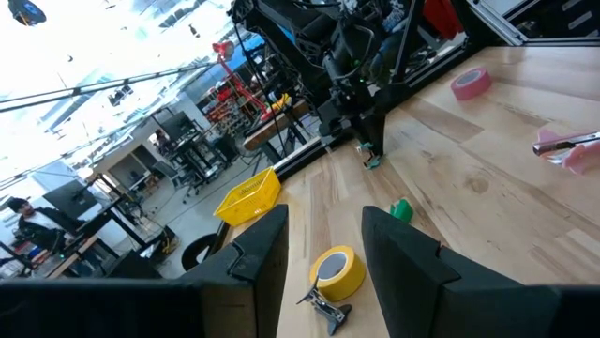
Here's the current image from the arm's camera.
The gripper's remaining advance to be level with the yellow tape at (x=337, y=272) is 18.6 cm.
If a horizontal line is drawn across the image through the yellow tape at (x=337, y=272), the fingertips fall above it.
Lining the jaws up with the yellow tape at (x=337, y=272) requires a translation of 2.8 cm right and 16.8 cm down.
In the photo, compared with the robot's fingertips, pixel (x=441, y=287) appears lower.
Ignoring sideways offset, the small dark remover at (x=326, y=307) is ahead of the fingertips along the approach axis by 16.0 cm.
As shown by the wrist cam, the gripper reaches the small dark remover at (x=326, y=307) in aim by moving down.
